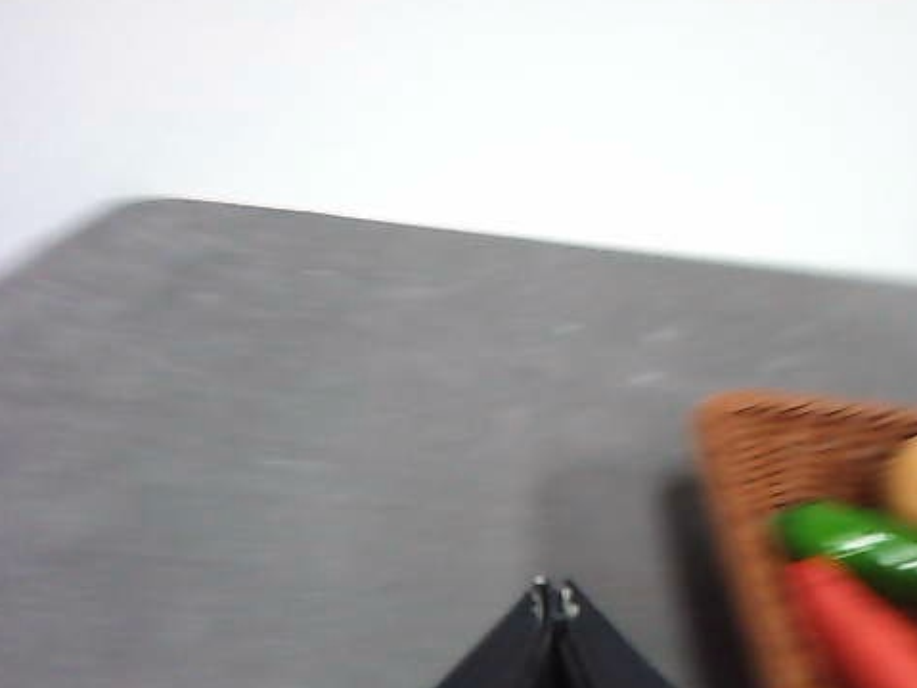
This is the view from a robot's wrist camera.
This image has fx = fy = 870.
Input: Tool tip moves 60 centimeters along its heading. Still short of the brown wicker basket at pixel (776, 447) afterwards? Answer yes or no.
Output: No
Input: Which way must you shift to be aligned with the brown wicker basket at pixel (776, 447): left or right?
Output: Right.
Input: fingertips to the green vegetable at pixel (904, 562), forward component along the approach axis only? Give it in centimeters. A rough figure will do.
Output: Approximately 18 centimeters.
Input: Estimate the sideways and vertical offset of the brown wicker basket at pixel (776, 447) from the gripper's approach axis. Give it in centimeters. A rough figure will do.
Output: The gripper should go 10 centimeters right and 7 centimeters down.
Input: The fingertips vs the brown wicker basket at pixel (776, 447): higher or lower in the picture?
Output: In the picture, the fingertips appear lower than the brown wicker basket at pixel (776, 447).
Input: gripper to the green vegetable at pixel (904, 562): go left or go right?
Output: Should be right.
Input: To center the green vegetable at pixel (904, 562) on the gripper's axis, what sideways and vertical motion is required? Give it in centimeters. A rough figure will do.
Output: The sideways and vertical offset from the gripper's axis to the green vegetable at pixel (904, 562) is 14 centimeters right and 9 centimeters down.
